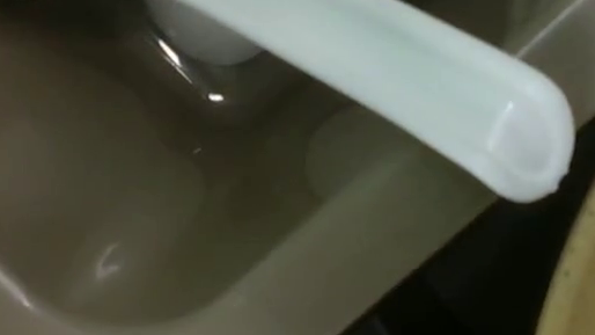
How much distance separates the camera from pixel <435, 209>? 13.5 centimeters.
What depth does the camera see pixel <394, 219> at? 13.6 centimeters.
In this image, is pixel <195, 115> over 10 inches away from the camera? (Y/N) N.
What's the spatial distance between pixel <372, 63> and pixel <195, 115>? 9.0 centimeters.
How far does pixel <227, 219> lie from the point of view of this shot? 16.6 centimeters.
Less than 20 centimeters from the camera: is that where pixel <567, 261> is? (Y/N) Y.
